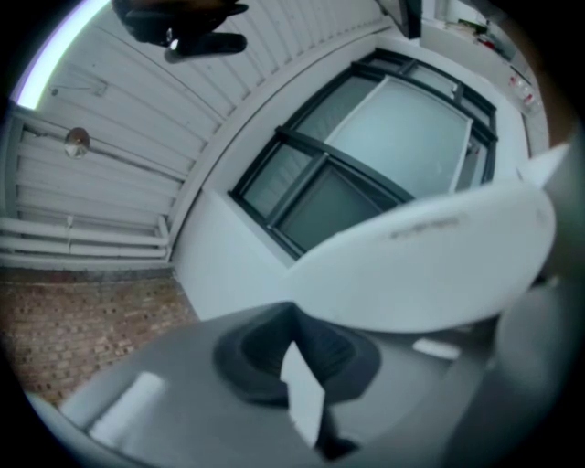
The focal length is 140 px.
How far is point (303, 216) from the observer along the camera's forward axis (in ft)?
4.27

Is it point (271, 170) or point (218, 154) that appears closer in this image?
point (218, 154)

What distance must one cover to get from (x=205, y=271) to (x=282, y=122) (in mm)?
1867

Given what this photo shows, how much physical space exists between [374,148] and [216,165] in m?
1.58

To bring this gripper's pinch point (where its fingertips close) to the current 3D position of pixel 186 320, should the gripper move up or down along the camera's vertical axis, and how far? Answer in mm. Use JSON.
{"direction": "down", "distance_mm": 841}

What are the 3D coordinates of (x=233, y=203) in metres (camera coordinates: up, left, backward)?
(0.321, 0.619, -1.346)

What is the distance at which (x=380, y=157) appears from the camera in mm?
1037

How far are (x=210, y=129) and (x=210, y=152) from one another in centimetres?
28.3

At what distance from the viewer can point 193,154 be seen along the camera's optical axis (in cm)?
117.5

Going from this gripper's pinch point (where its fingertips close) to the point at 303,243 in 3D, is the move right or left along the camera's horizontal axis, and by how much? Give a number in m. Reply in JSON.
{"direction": "right", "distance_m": 0.092}

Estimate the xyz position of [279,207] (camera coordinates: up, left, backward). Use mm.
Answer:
(250, 129, -1243)

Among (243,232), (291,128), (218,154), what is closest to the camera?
(243,232)

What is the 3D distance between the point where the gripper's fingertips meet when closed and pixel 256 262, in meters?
0.93

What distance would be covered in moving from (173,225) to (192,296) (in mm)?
850

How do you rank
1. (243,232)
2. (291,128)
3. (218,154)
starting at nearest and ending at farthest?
(243,232) → (218,154) → (291,128)

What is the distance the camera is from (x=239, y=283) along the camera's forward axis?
1.03m

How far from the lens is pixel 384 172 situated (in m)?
1.02

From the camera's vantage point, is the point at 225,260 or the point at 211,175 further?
the point at 211,175

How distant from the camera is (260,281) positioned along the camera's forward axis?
3.147ft

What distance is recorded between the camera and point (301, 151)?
4.626ft

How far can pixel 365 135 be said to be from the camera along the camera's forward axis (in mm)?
1098

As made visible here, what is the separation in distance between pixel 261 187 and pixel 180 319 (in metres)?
1.70

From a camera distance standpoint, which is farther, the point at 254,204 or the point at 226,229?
the point at 254,204

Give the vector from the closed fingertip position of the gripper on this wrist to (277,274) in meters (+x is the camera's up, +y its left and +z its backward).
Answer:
(-0.222, 0.116, -0.803)

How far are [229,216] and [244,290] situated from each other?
632 millimetres

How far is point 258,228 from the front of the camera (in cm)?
122.0

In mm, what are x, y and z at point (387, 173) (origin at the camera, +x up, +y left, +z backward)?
(533, -816, -1009)
